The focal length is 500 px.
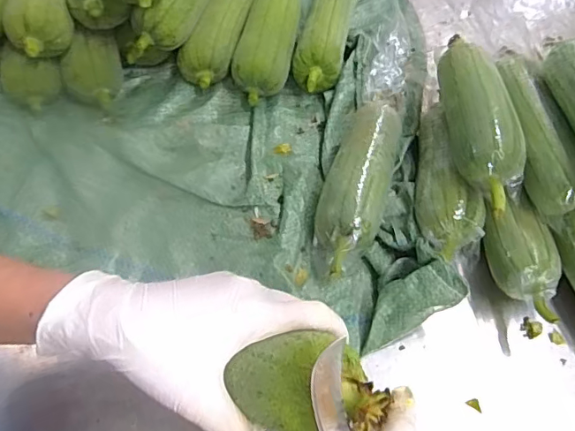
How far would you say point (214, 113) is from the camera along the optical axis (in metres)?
0.61

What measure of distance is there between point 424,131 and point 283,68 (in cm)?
18.0

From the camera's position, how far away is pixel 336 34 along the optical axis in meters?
0.60

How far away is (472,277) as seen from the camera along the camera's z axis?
1.631 feet

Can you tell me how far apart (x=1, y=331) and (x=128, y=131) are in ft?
1.07

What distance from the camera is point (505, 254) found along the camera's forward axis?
45.6cm

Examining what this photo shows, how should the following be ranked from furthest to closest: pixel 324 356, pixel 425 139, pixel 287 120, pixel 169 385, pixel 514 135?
pixel 287 120 → pixel 425 139 → pixel 514 135 → pixel 169 385 → pixel 324 356

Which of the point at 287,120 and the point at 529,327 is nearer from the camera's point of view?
the point at 529,327

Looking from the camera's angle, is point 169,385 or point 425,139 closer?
point 169,385

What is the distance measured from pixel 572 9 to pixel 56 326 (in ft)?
2.05

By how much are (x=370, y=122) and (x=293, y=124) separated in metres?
0.11

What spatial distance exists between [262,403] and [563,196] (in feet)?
1.08

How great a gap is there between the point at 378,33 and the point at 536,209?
0.32m

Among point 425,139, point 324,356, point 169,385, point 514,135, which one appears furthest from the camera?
point 425,139

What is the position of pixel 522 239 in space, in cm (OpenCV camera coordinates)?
(22.1, 2.3, 45.6)

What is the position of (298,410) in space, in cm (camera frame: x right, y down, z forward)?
(0.6, 9.9, 25.2)

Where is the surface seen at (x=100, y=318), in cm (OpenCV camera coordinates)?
(-10.0, 5.5, 27.4)

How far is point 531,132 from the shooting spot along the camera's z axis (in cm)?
47.1

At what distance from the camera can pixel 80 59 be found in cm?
58.6

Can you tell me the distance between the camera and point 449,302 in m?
0.44

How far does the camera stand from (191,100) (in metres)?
0.62

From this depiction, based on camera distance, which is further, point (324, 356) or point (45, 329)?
point (45, 329)

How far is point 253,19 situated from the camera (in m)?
0.61
